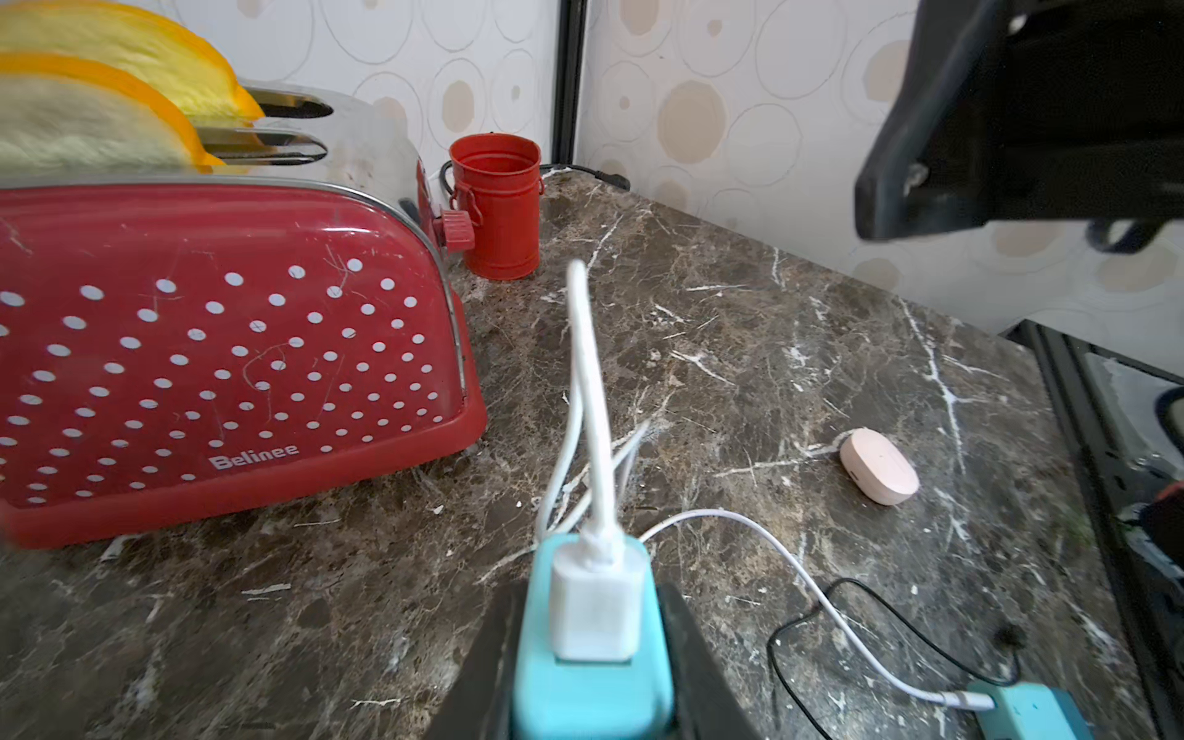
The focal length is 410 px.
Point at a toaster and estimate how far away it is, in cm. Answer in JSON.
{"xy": [236, 358], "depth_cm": 20.5}
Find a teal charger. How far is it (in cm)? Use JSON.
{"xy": [573, 700], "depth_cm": 6.2}
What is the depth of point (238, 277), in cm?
18.3
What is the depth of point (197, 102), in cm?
21.1
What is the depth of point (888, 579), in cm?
30.3
